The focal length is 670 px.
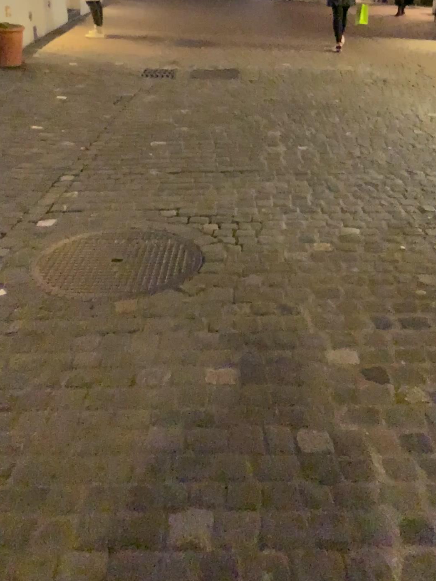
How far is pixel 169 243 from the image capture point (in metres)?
3.05

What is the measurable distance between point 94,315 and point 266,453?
94 cm

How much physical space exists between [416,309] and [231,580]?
1.34 meters

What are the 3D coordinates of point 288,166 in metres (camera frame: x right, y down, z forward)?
(0.44, -0.77, 4.08)

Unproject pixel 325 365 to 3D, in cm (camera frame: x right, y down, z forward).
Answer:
(35, 24, 218)

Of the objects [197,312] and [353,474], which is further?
[197,312]

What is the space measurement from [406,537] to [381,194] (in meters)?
2.38

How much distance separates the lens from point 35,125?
4855 mm

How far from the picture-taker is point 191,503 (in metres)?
1.67

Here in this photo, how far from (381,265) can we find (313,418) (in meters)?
1.06

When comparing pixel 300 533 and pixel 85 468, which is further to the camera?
pixel 85 468

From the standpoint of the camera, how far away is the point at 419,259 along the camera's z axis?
9.37 ft

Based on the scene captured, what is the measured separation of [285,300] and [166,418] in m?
0.79

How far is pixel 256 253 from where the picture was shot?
293cm

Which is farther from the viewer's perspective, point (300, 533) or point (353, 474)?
point (353, 474)

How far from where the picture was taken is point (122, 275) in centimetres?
277

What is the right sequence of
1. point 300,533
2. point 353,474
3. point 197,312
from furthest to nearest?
point 197,312
point 353,474
point 300,533

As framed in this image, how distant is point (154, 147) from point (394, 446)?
3092mm

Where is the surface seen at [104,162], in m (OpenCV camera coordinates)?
(-0.71, -0.80, 4.15)

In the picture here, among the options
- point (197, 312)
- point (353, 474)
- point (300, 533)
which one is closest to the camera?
point (300, 533)

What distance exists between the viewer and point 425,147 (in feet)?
14.9

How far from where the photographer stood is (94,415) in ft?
6.48

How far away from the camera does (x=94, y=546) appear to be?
1561 mm
